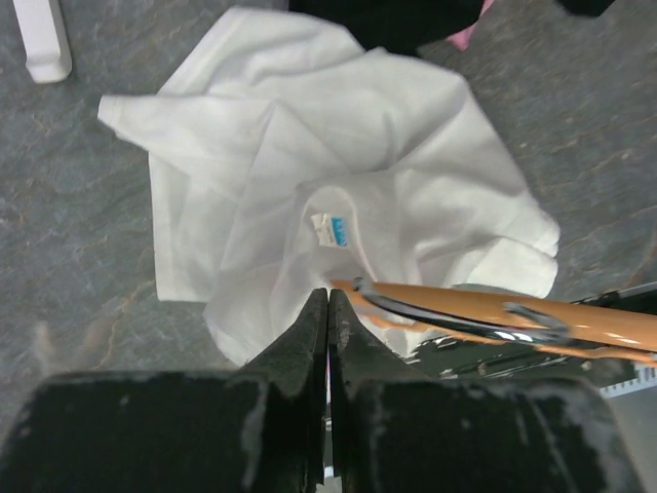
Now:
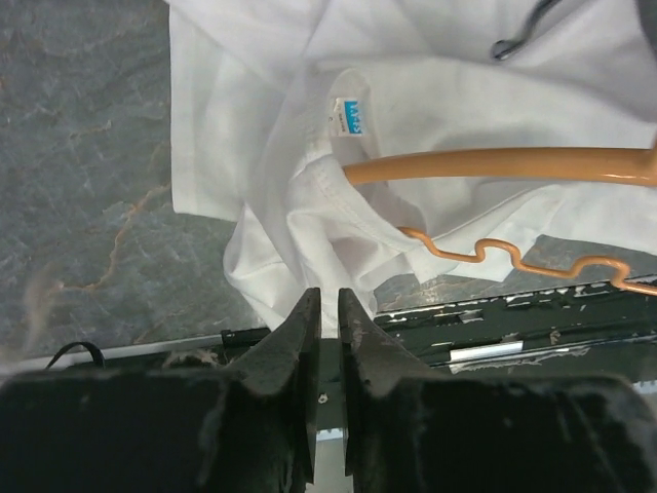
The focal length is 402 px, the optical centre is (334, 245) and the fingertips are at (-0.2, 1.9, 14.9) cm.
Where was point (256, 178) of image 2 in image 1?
[219, 269]
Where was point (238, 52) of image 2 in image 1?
[201, 178]
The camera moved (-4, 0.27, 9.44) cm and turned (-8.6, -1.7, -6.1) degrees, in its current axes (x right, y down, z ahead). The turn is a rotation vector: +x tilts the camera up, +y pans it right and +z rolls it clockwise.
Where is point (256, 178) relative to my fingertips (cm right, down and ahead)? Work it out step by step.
Same point in image 1: (219, 269)
Lens distortion: small
Without the rotation = (219, 269) rotated by (8.6, 1.7, 6.1) degrees = (233, 197)
Disparity in x = 233 − 256 = -23 px
Pixels from centre = 233 − 334 = -101 px
Depth = (focal length × move right − pixels from centre × move ahead) / disparity = (402 × (-4) − (-101) × 9.44) / (-23) = (-1608 − (-953.44)) / (-23) = -654.56 / (-23) = 28.5 cm
Right of the camera = (x − centre x) × depth / focal length = (256 − 334) × 28.5 / 402 = -5.5 cm
Down from the camera = (y − centre y) × depth / focal length = (178 − 245) × 28.5 / 402 = -4.8 cm
Offset = (right, down, depth) − fingertips = (-5.5, -4.8, 28.5) − (-0.2, 1.9, 14.9) = (-5.3, -6.7, 13.6) cm
If I closed now, would that point be between the fingertips? no
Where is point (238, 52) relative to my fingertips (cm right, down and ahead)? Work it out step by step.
Same point in image 1: (201, 178)
Lens distortion: small
Without the rotation = (201, 178) rotated by (8.6, 1.7, 6.1) degrees = (220, 101)
Disparity in y = 101 − 52 = 49 px
Pixels from centre = 101 − 245 = -144 px
Depth = (focal length × move down − pixels from centre × move ahead) / disparity = (402 × 0.27 − (-144) × 9.44) / 49 = (108.54 − (-1359.36)) / 49 = 1467.9 / 49 = 30.0 cm
Right of the camera = (x − centre x) × depth / focal length = (238 − 334) × 30.0 / 402 = -7.2 cm
Down from the camera = (y − centre y) × depth / focal length = (52 − 245) × 30.0 / 402 = -14.4 cm
Offset = (right, down, depth) − fingertips = (-7.2, -14.4, 30.0) − (-0.2, 1.9, 14.9) = (-7.0, -16.3, 15.1) cm
If I closed now, would that point be between the fingertips? no
